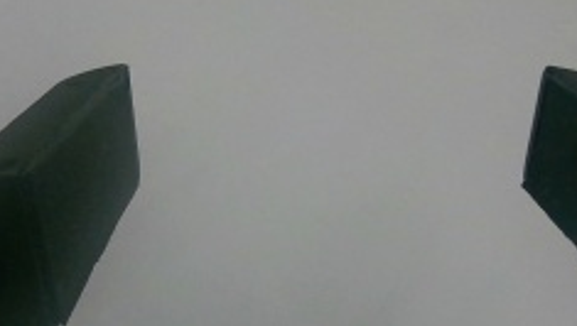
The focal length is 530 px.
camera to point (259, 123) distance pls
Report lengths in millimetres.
223 millimetres.

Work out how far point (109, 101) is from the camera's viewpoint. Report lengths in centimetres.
8.7 centimetres.

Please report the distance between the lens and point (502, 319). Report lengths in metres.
0.179 metres.

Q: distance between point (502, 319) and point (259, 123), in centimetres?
11.6 centimetres.

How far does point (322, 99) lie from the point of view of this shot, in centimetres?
24.2 centimetres.

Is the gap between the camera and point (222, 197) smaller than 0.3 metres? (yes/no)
Yes.

